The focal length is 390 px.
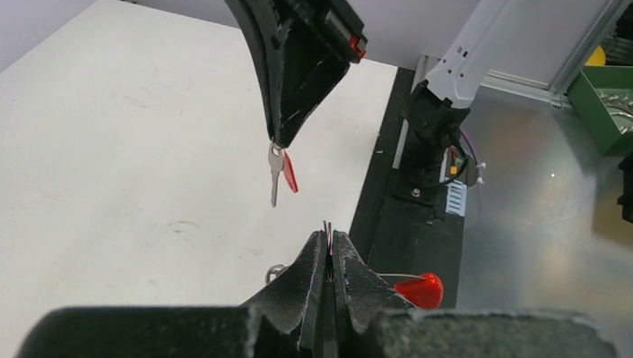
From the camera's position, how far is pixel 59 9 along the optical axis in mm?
830

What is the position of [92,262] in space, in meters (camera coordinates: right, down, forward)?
(-0.295, 0.111, 0.522)

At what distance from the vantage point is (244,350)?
1.22 inches

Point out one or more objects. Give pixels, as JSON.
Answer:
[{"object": "silver key", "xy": [273, 177]}, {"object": "thin wire keyring", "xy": [328, 232]}]

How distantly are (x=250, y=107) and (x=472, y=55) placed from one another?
0.39 metres

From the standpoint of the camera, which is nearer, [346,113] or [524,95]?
[346,113]

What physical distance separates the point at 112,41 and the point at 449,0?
2.250 ft

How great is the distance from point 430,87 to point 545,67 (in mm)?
391

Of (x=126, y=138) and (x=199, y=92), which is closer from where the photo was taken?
(x=126, y=138)

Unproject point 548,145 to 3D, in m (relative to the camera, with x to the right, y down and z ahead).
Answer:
(0.436, -0.064, 0.707)

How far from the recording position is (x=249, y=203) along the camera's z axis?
59.3 centimetres

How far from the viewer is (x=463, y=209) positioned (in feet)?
1.99

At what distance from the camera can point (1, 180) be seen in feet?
1.96

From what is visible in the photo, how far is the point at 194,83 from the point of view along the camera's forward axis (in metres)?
0.76

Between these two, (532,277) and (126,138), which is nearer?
(532,277)

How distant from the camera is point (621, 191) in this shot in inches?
25.44

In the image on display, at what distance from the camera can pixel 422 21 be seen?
0.80 meters

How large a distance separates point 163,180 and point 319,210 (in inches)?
9.67
